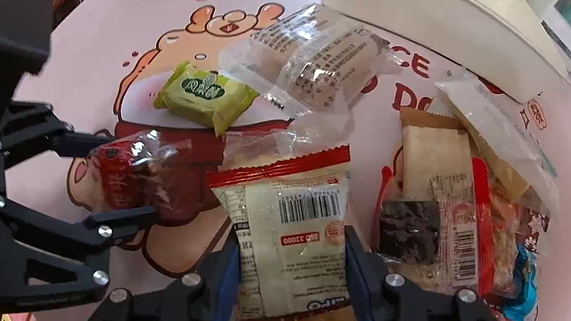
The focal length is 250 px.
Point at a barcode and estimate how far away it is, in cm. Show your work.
Pixel: (306, 206)
Endpoints: (279, 210), (338, 203)
Size in pixels = √((338 - 279)² + (210 - 203)²) = 59 px
True size ≈ 2.5 cm
Depth = focal length × true size / size in pixels = 250 × 2.5 / 59 = 10.6 cm
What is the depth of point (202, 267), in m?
0.082
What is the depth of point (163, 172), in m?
0.139
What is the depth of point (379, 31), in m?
0.228
